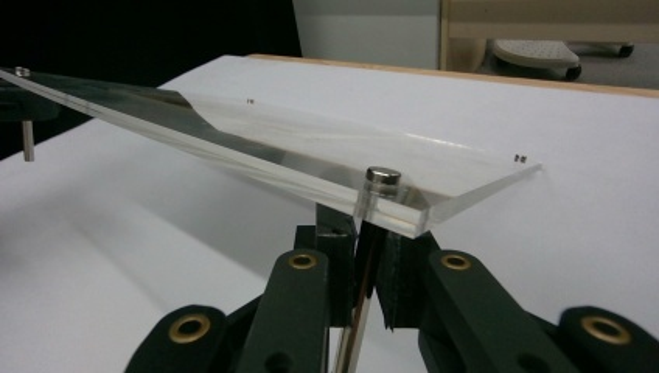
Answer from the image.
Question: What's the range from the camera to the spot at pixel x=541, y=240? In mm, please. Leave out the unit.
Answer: 203

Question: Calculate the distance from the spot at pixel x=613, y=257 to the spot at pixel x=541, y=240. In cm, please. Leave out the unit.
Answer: 3.4

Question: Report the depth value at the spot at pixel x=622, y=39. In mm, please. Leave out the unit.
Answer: 1037

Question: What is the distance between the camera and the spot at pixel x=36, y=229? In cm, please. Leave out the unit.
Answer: 29.7

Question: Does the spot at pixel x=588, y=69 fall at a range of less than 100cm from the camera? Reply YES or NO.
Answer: NO

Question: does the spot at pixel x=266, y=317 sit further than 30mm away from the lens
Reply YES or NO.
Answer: YES

